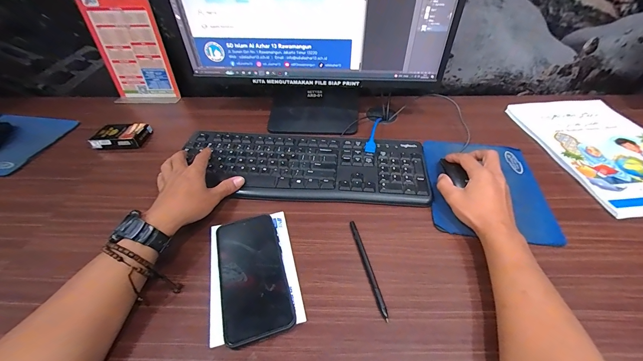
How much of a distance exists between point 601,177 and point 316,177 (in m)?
0.474

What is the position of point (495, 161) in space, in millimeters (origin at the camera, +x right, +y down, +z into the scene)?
(255, -28, 407)

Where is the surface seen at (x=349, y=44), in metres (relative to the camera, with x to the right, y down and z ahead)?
(0.050, -0.249, 0.509)

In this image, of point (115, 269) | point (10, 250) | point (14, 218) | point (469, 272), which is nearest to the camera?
point (115, 269)

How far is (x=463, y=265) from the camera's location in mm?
366

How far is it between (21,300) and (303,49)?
21.72 inches

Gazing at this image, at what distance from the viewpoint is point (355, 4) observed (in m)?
0.463

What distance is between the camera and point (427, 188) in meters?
0.440

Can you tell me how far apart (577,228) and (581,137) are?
0.799 ft

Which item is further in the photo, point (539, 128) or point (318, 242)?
point (539, 128)

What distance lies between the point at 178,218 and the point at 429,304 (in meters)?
0.327

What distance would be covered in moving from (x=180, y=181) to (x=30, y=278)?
0.768 feet

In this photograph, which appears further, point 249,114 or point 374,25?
point 249,114

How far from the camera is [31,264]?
38.8cm

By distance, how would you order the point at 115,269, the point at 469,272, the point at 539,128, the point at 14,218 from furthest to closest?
the point at 539,128 > the point at 14,218 > the point at 469,272 > the point at 115,269

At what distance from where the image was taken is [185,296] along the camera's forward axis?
0.349m

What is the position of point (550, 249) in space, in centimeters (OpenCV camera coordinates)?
(30.9, 9.4, 37.6)

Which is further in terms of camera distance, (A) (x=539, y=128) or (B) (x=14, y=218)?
(A) (x=539, y=128)

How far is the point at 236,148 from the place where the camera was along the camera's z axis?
1.698ft

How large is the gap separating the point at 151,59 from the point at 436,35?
61.5 centimetres

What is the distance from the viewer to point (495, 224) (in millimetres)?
350

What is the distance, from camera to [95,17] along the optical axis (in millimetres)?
636

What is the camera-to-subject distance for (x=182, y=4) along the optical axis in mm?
491
